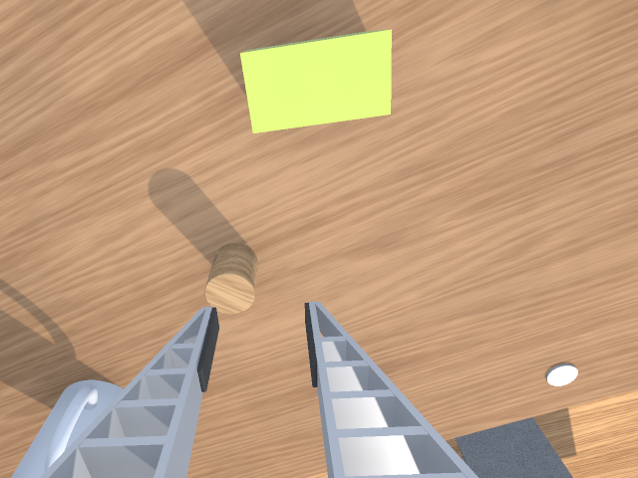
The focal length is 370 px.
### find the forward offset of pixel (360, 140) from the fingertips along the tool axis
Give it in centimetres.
12.3

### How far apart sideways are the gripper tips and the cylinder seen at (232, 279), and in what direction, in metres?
left by 0.021

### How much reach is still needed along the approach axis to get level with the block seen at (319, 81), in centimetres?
7.1

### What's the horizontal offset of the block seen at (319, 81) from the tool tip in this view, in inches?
right by 1.0

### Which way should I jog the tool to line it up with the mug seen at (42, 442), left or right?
left

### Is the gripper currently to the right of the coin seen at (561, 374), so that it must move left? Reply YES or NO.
NO.

